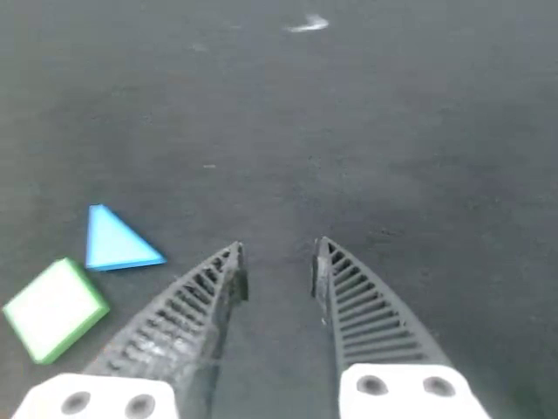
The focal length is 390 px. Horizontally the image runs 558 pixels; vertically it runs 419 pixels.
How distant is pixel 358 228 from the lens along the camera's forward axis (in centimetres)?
19.0

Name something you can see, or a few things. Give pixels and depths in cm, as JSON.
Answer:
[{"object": "blue triangle", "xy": [119, 240], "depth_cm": 19.6}]

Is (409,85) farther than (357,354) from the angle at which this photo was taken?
Yes

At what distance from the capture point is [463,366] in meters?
0.16

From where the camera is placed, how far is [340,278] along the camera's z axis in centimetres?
11.1

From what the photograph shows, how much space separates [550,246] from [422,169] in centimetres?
6.4

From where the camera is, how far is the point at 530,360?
15.8cm

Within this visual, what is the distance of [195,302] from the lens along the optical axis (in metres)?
0.10

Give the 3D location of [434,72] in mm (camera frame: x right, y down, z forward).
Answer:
(88, -72, 219)

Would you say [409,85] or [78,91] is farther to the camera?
[78,91]

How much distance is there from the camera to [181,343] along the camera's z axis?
88mm

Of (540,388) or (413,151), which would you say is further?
(413,151)

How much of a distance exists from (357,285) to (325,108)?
0.13 metres

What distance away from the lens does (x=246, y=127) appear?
0.22 m

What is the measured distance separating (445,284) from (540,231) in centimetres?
5.0

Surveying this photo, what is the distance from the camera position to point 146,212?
0.21 meters

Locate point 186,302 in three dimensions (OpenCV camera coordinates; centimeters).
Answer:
(-2.3, 2.5, 10.2)

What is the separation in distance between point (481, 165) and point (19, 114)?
27.1 centimetres
